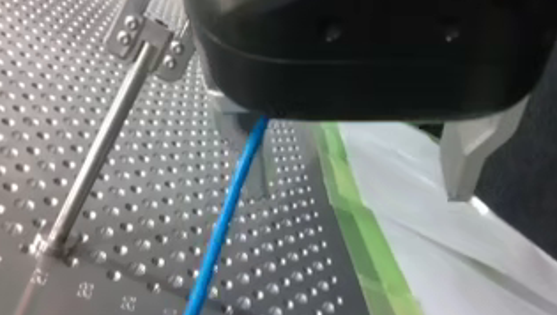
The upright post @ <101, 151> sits 0.242 m from the camera.
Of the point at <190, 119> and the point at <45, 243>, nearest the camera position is the point at <45, 243>.
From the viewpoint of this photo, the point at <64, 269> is 0.255 m away.
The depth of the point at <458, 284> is 0.465 m.
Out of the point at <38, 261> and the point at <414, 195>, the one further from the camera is the point at <414, 195>.
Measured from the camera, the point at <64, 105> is 0.380 m away.
